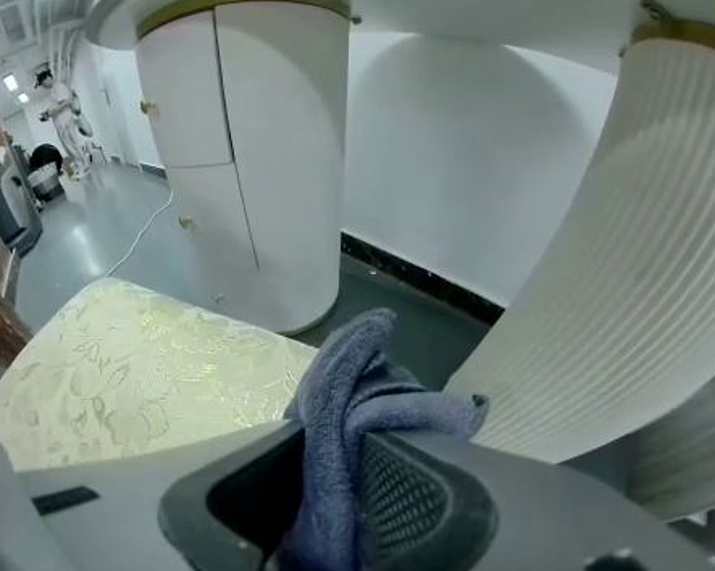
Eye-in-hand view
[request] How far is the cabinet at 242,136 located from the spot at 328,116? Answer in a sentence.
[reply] The cabinet at 242,136 and the spot at 328,116 are 15 centimeters apart.
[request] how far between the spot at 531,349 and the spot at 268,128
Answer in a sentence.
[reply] Going straight from the spot at 531,349 to the spot at 268,128 covers 49 centimeters.
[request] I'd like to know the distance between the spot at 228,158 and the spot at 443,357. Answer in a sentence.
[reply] The direct distance between the spot at 228,158 and the spot at 443,357 works out to 70 centimeters.
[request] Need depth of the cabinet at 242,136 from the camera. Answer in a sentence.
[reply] By my estimate, the cabinet at 242,136 is 31 centimeters from the camera.
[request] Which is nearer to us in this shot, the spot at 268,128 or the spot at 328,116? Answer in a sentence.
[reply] Of the spot at 268,128 and the spot at 328,116, the one in front from the camera's view is the spot at 268,128.
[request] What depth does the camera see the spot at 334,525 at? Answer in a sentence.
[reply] The distance between the camera and the spot at 334,525 comes out to 8 centimeters.
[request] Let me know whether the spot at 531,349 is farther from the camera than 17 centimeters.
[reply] Yes
